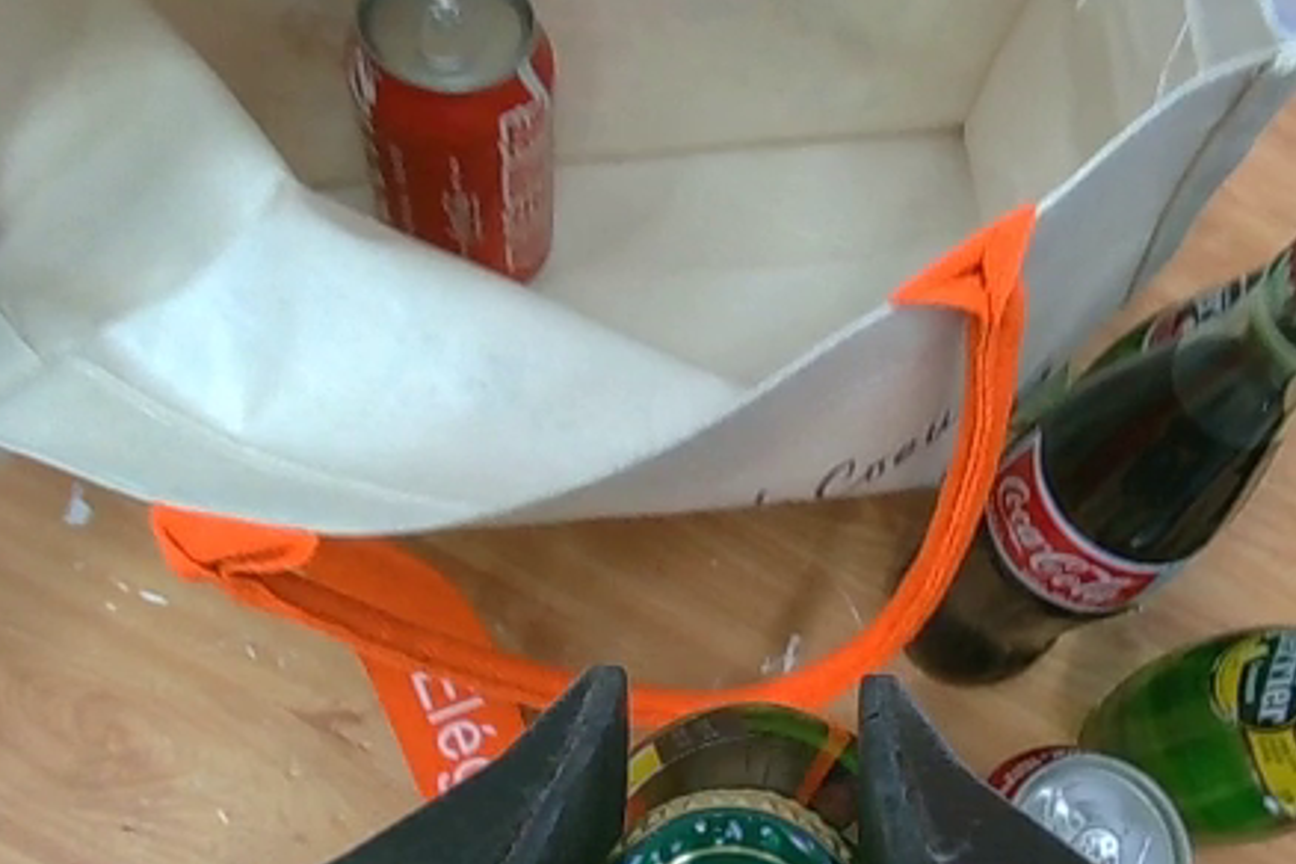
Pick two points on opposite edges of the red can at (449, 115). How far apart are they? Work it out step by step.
True span ≈ 5.8 cm
Edge pixels: (359, 115), (548, 115)
Apparent span = 548 - 359 = 189 px
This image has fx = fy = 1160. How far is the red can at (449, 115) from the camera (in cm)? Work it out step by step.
Depth = focal length · true span / apparent span = 1160 · 5.8 / 189 = 35.6 cm
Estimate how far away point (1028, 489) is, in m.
0.312
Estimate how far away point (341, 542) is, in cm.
28.2
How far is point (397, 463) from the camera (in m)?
0.282
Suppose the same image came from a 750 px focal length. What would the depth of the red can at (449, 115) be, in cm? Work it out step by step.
Depth = focal length · true span / apparent span = 750 · 5.8 / 189 = 23.0 cm
